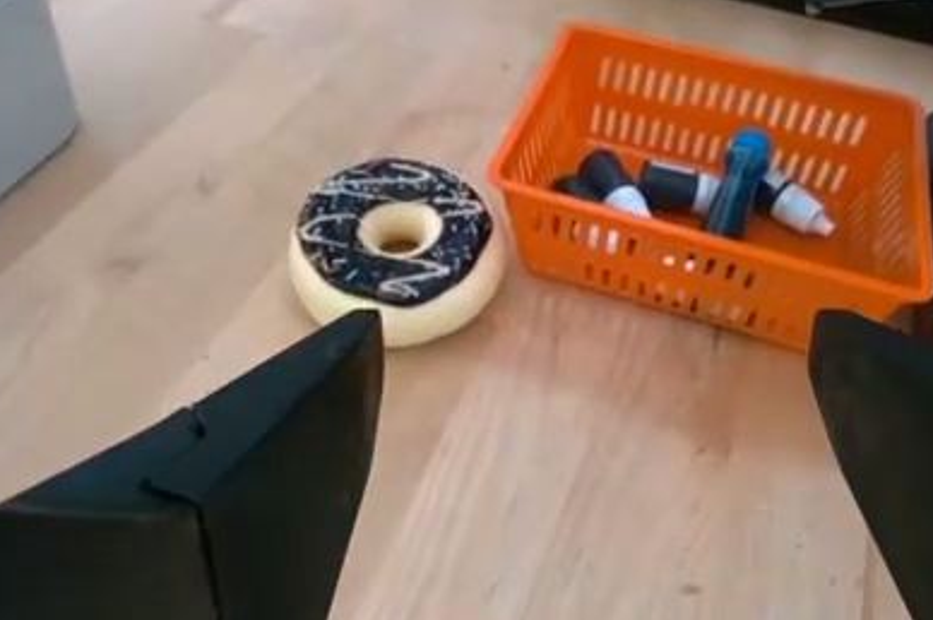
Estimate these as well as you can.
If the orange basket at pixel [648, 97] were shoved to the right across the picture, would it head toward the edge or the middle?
the edge
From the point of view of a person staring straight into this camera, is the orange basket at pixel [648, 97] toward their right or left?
left
